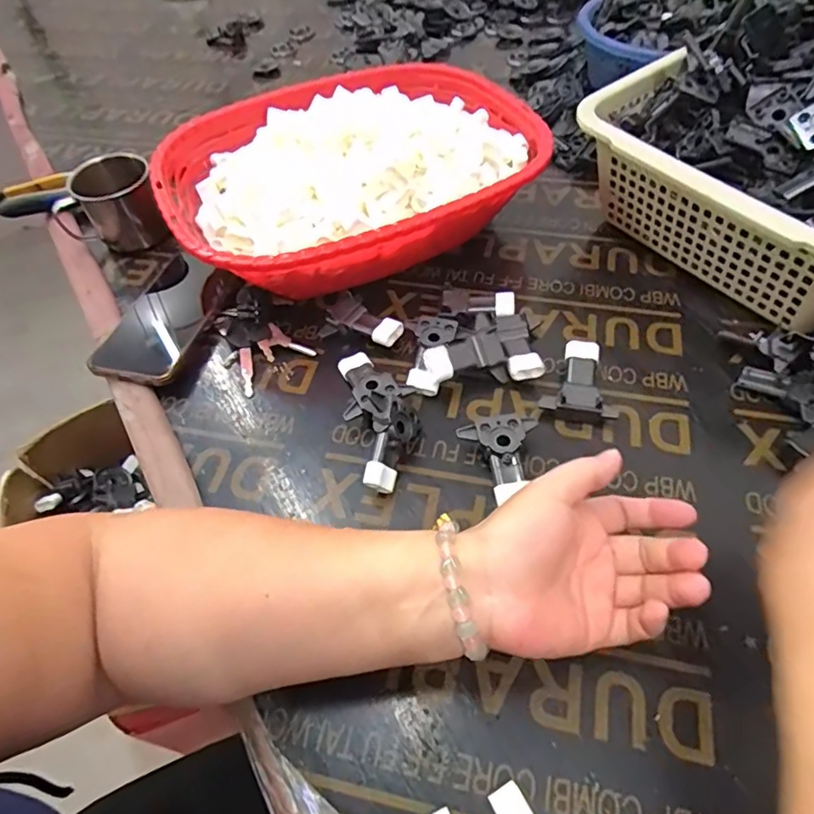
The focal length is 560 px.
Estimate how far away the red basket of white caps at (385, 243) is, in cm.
54.9
